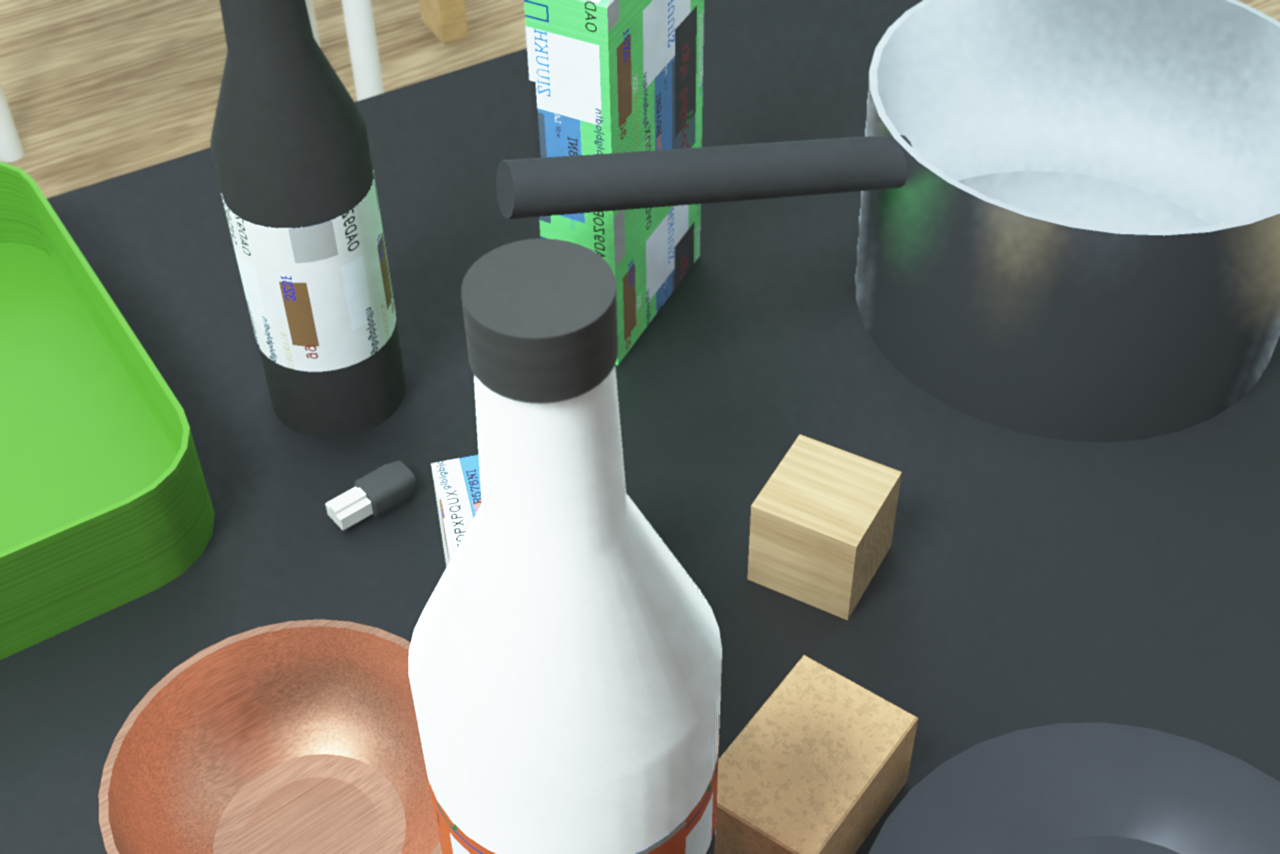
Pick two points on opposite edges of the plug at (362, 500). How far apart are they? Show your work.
Physical size ≈ 3.7 cm
Endpoints: (332, 518), (411, 472)
Size in the image = sqrt((411 - 332)^2 + (518 - 472)^2) = 91 px
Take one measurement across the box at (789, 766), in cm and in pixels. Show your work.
Physical size ≈ 5.7 cm
Endpoints: (741, 732), (873, 826)
Size in the image = sqrt((873 - 741)^2 + (826 - 732)^2) = 162 px
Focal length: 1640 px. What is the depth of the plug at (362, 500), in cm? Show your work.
Depth = focal length * physical size / size in the image = 1640 * 3.7 / 91 = 66.7 cm
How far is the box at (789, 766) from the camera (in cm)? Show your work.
Depth = focal length * physical size / size in the image = 1640 * 5.7 / 162 = 57.7 cm
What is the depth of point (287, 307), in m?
0.662
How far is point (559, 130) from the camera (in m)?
0.667
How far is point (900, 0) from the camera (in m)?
0.966
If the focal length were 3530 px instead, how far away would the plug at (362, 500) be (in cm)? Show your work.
Depth = focal length * physical size / size in the image = 3530 * 3.7 / 91 = 143.5 cm
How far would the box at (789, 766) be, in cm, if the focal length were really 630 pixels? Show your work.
Depth = focal length * physical size / size in the image = 630 * 5.7 / 162 = 22.2 cm
